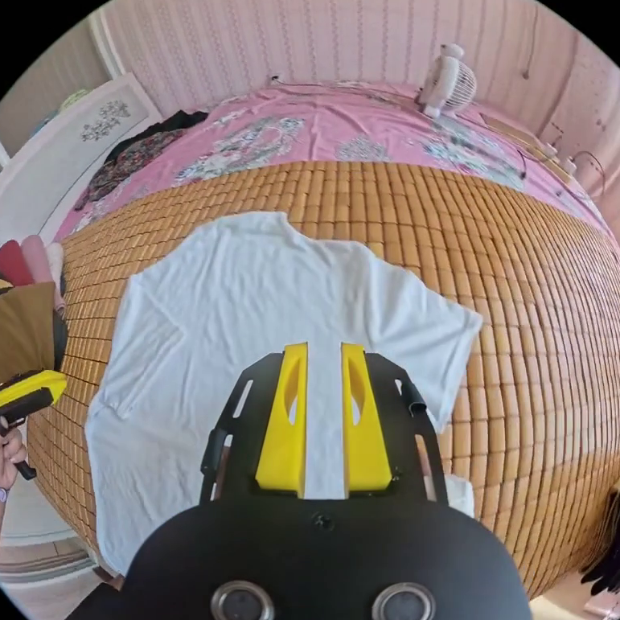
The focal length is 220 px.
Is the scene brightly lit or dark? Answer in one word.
Bright
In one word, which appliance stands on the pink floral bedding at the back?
Fan
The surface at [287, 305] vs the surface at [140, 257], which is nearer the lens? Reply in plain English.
The surface at [287, 305] is nearer.
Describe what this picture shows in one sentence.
A black and yellow gripper is held over a white shirt spread on a woven tan mat on a bed with pink floral bedding, with a second gripper held in a hand at the left edge.
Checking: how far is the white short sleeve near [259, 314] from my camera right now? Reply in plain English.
About 27.3 cm.
